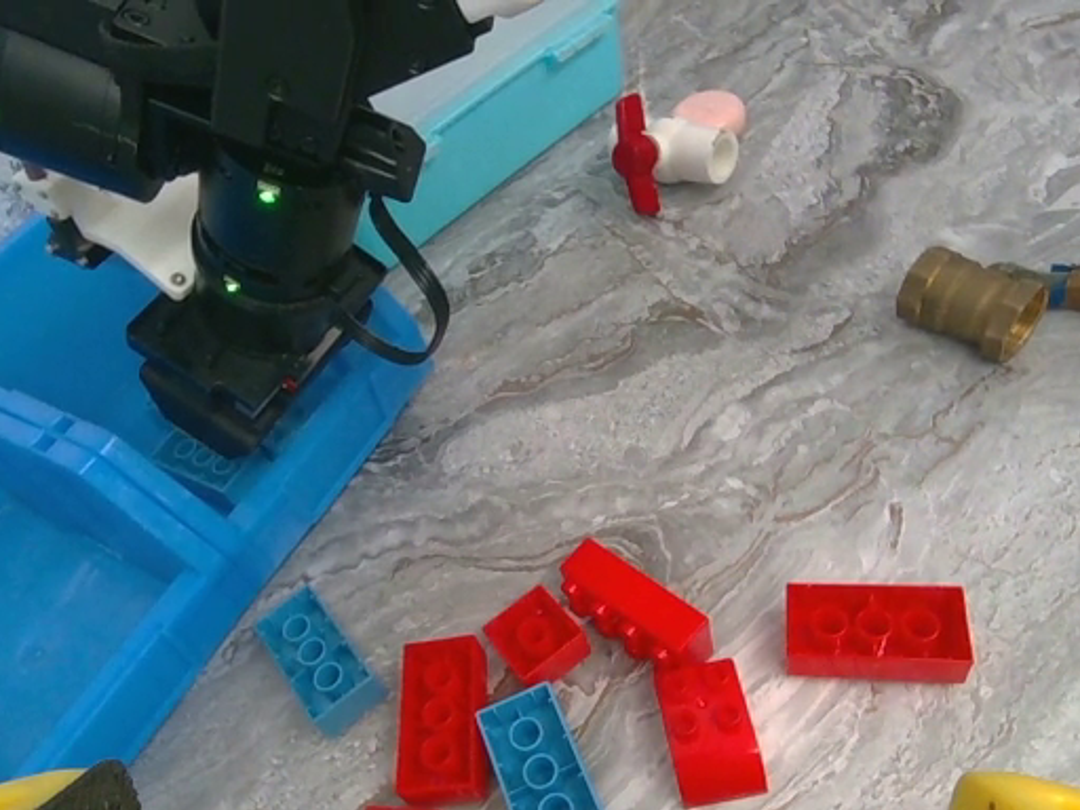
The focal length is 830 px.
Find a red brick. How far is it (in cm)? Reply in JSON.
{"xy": [880, 629], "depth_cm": 31.1}
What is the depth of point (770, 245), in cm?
47.5
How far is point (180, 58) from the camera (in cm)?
23.7
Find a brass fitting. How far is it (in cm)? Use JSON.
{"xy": [975, 296], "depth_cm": 37.8}
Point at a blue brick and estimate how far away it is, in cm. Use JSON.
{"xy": [547, 775], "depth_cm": 31.0}
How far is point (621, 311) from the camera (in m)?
0.473
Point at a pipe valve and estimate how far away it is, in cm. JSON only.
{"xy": [669, 148], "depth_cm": 49.9}
